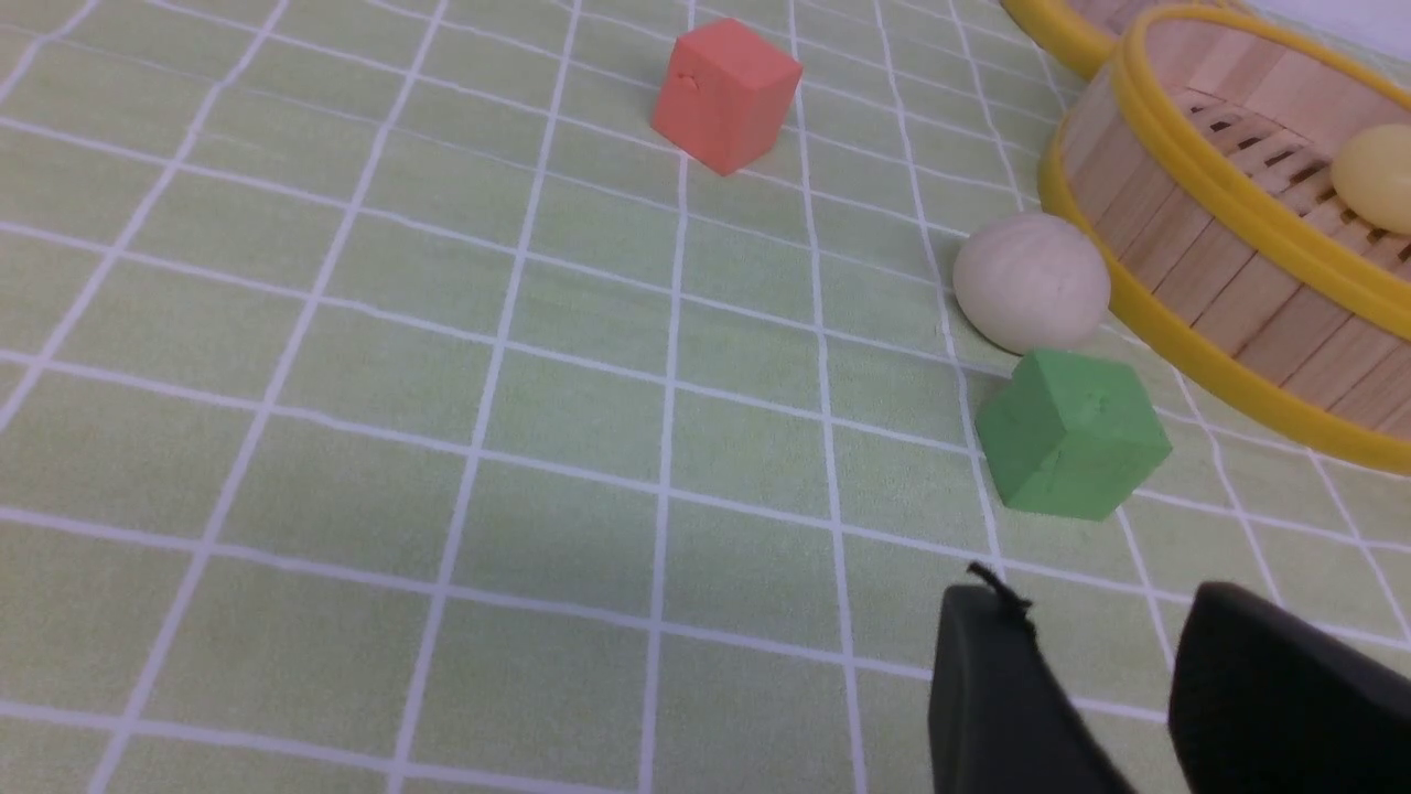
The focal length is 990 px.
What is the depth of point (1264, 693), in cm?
9.6
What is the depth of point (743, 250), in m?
0.333
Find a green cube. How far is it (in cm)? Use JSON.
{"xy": [1075, 442], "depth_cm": 27.6}
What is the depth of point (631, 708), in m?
0.216
